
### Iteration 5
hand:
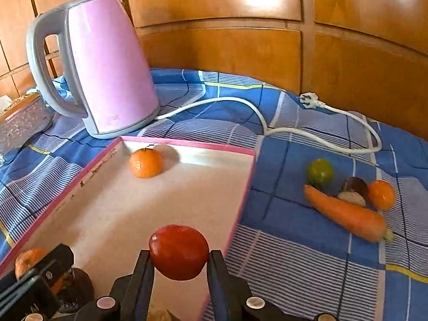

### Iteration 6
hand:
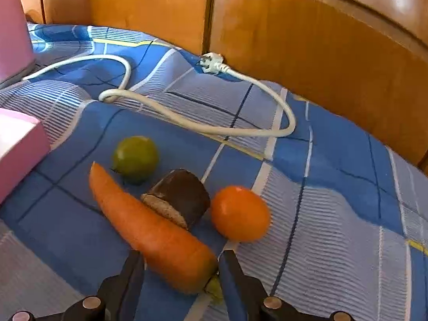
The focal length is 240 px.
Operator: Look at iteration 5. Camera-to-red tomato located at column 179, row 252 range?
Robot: 4.4 inches.
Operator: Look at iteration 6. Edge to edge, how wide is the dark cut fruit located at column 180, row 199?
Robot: 1.3 inches.
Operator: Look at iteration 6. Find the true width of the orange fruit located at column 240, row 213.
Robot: 1.5 inches.
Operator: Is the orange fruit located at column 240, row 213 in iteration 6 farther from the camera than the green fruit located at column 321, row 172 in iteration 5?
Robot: No.
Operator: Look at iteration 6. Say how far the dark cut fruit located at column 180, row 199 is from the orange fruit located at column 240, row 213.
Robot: 1.4 inches.
